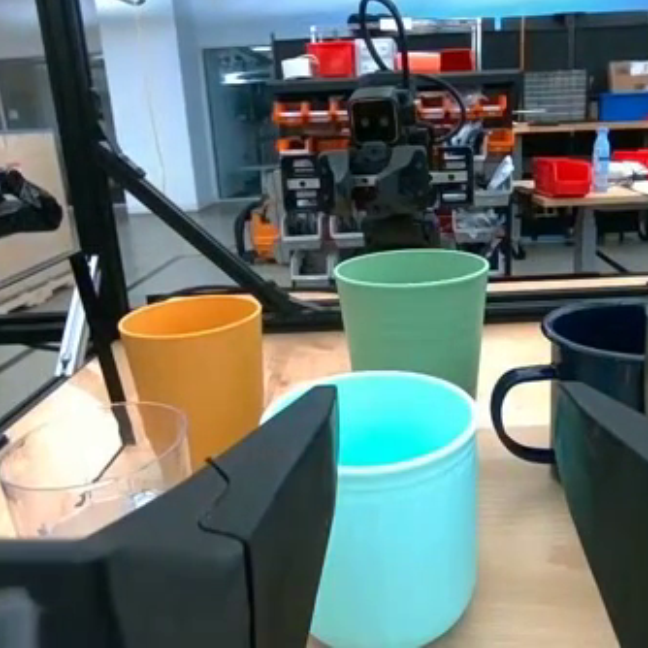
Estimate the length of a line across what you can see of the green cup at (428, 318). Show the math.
Actual size ≈ 7.4 cm
Edges: (342, 310), (481, 323)
Size in pixels = √((481 − 342)² + (323 − 310)²) = 140 px
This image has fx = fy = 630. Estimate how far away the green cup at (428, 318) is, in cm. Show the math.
Distance = focal length × actual size ÷ size in pixels = 630 × 7.4 ÷ 140 = 33.3 cm
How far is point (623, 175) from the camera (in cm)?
250.2
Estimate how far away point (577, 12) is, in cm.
476.9
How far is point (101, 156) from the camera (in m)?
0.716
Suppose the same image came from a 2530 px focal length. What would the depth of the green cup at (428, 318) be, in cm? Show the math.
Distance = focal length × actual size ÷ size in pixels = 2530 × 7.4 ÷ 140 = 133.7 cm
